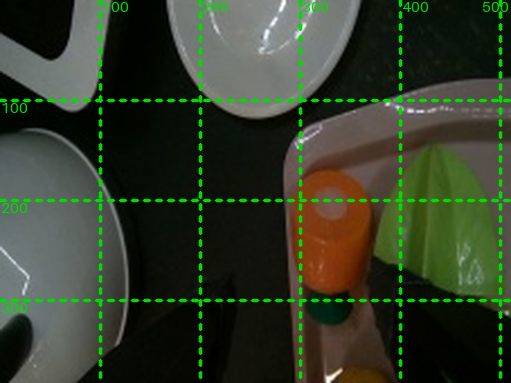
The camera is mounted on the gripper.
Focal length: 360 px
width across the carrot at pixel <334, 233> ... 3.3 centimeters.
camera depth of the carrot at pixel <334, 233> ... 15.0 centimeters.
